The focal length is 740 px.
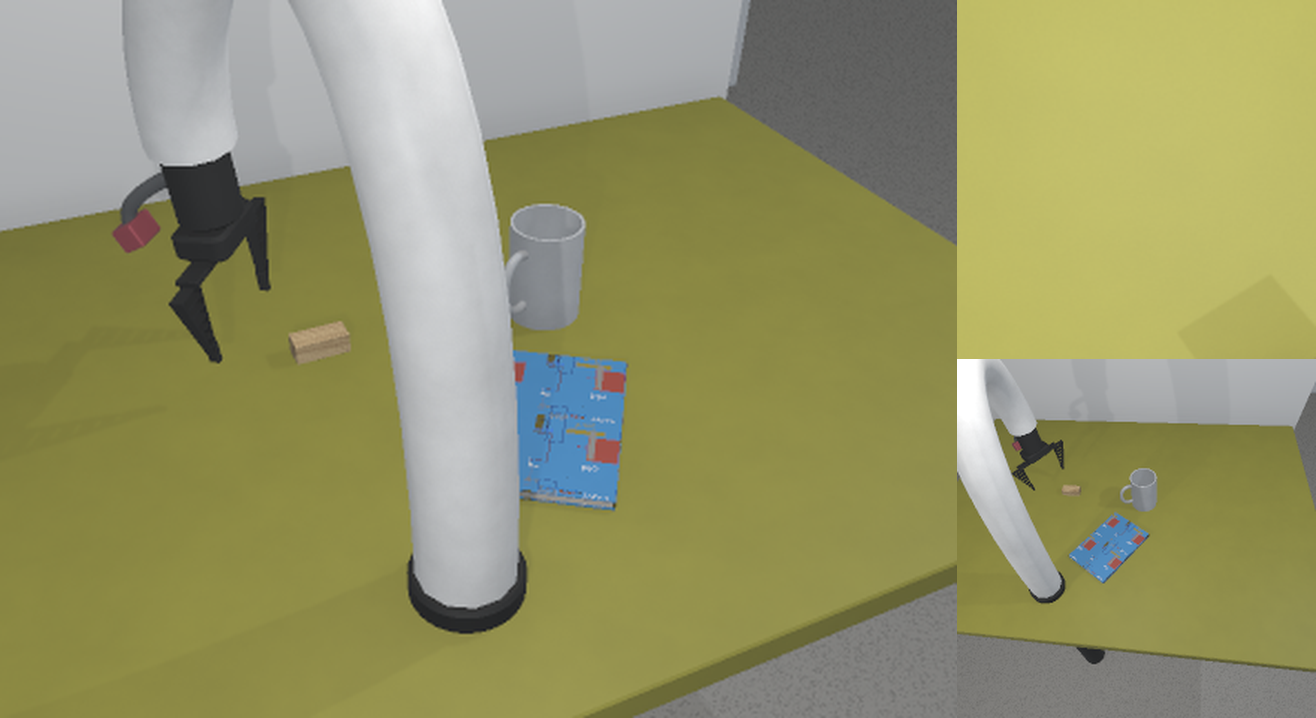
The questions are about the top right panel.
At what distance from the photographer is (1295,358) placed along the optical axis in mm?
163

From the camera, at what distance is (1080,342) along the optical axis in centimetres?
16.2

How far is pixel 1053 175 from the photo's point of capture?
14.4 cm

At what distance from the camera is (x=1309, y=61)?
132mm

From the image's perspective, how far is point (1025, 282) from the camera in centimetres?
15.5

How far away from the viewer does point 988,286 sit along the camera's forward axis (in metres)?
0.156

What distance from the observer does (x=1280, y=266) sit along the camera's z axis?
15.2cm

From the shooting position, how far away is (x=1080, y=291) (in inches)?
6.15
